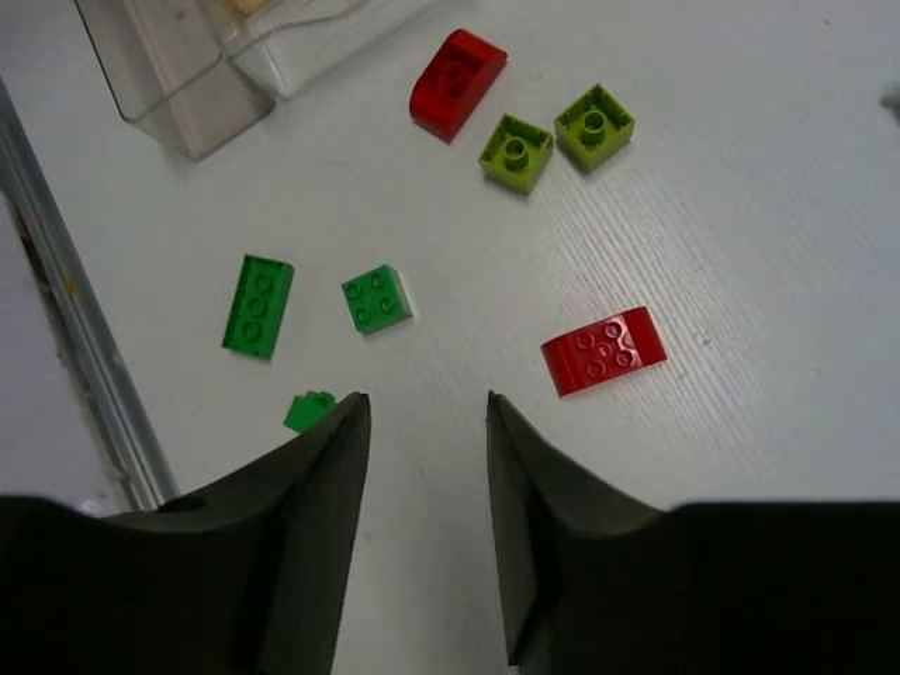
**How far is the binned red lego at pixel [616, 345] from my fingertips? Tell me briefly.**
I'd put it at 0.175 m.

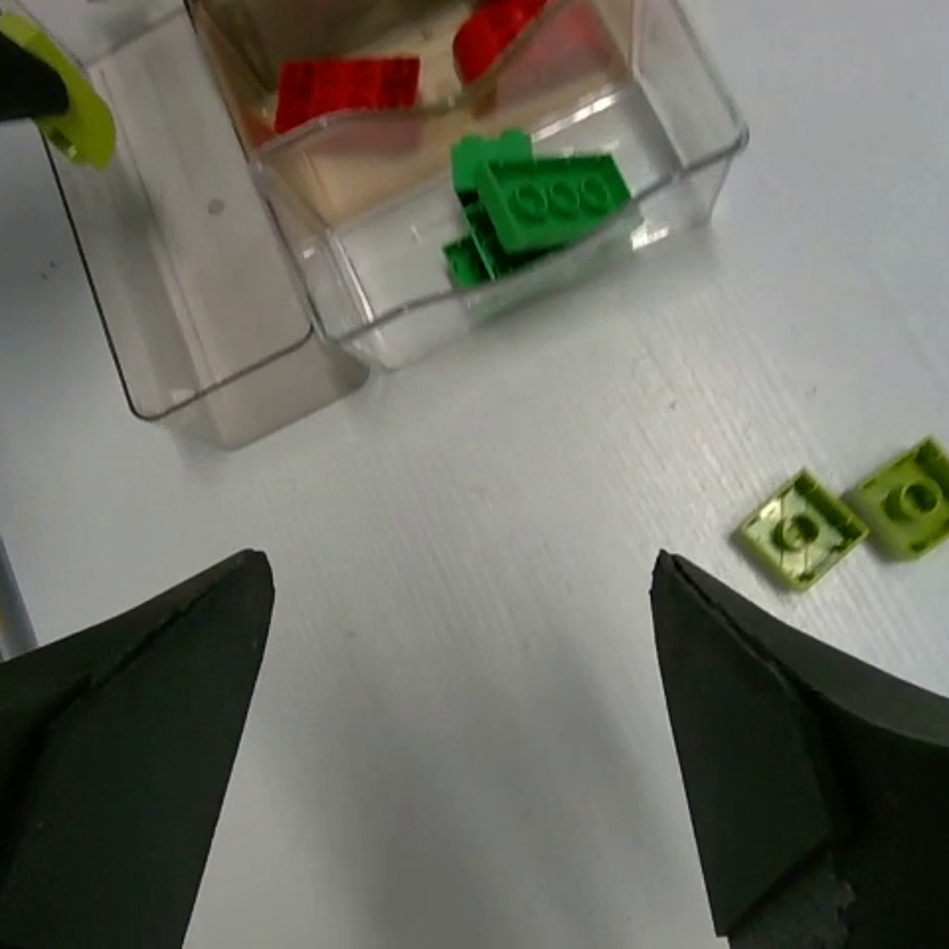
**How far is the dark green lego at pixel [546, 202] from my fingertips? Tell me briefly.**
I'd put it at 0.176 m.

